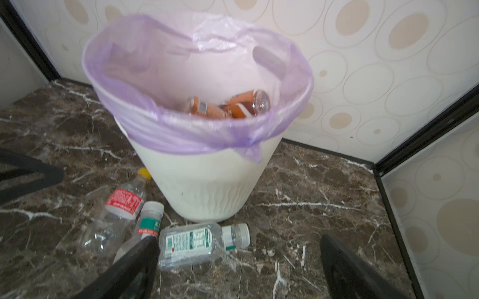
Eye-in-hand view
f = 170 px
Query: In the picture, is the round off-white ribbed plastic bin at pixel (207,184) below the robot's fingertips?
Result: No.
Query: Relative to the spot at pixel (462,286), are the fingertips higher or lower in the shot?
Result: Higher.
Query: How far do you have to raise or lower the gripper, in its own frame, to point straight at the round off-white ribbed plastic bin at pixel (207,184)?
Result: 4.4 centimeters down.
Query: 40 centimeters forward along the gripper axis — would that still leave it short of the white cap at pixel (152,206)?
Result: No.
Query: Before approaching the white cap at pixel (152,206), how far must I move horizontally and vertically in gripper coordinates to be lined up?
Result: 16.7 centimeters left; 15.5 centimeters down.
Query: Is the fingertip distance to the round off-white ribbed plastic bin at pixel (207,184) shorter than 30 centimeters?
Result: Yes.
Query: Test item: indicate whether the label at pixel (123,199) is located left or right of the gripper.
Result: Left.
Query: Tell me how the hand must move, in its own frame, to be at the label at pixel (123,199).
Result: 21.3 centimeters left; 13.5 centimeters down; 17.9 centimeters forward.
